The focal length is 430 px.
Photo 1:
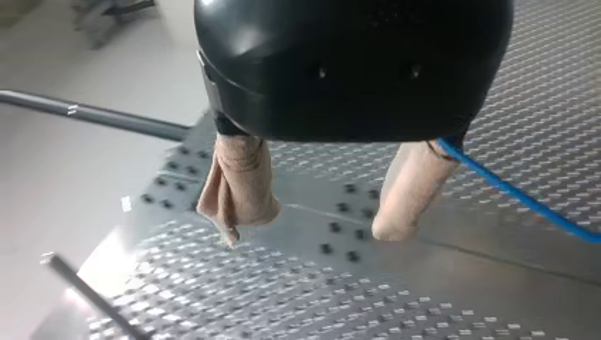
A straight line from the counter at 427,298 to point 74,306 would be 14.4 inches long.
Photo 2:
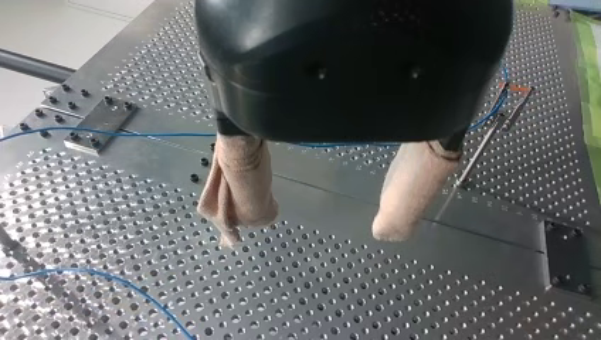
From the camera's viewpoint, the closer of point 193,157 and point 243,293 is point 243,293.
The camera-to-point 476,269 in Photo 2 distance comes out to 20.0 inches.
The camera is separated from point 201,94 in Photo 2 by 25.8 inches.
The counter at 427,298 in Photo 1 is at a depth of 16.6 inches.
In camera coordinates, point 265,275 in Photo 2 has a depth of 18.6 inches.
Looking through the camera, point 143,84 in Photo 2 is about 25.8 inches away.
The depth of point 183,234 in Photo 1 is 19.9 inches.
